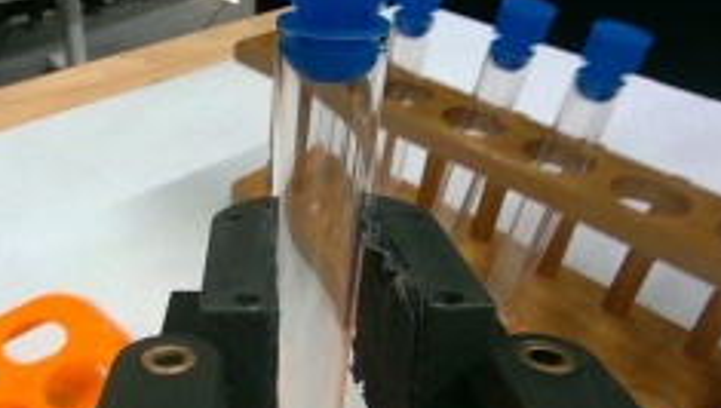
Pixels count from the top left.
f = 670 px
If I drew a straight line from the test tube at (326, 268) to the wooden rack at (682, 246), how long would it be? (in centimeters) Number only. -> 14.8
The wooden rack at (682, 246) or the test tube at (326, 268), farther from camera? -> wooden rack
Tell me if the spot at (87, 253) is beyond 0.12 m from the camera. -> Yep.
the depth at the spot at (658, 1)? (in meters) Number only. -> 1.011
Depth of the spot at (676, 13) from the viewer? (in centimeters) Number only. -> 100.0
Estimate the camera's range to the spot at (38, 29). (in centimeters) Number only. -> 205.1
